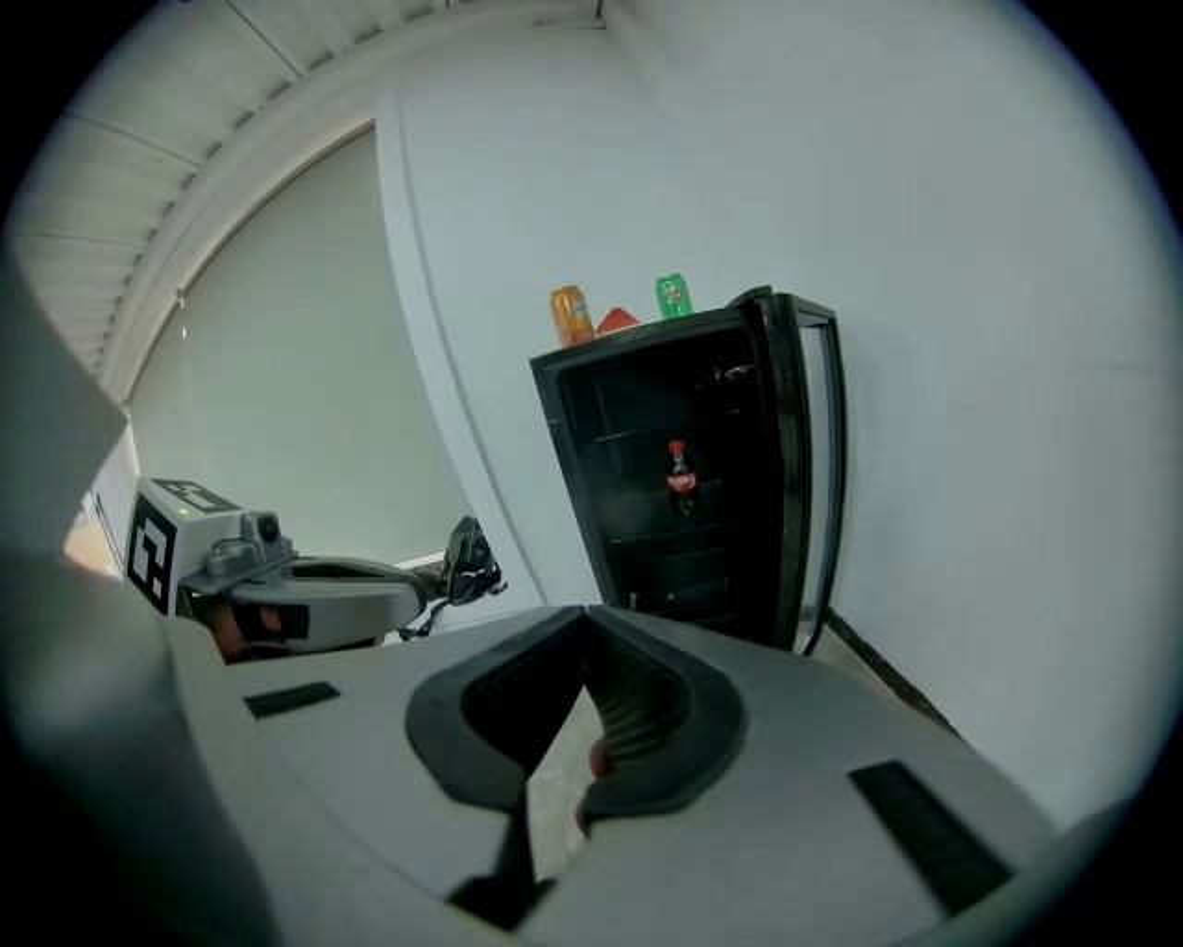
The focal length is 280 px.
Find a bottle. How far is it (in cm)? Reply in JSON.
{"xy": [679, 472], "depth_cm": 55.4}
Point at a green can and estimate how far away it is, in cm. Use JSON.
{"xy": [671, 287], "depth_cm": 50.3}
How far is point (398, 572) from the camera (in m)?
0.141
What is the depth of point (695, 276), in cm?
61.3
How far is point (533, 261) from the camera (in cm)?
64.4
